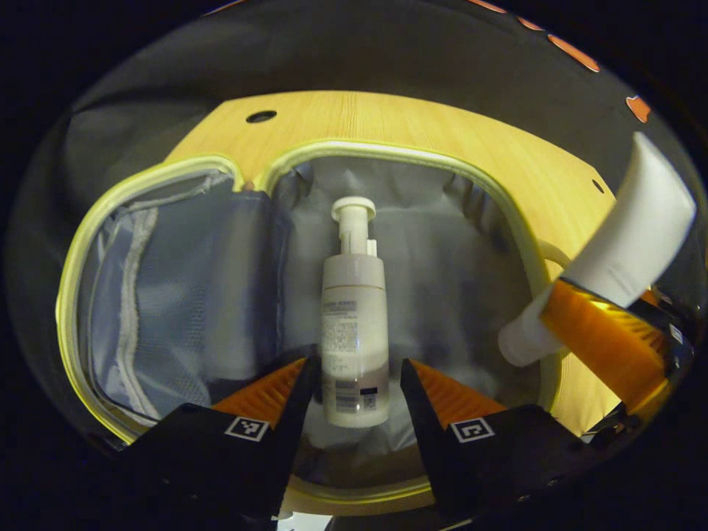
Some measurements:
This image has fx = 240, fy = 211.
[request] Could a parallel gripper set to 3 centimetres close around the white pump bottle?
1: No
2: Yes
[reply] 1
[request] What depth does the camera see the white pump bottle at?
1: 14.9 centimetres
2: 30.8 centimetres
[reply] 1
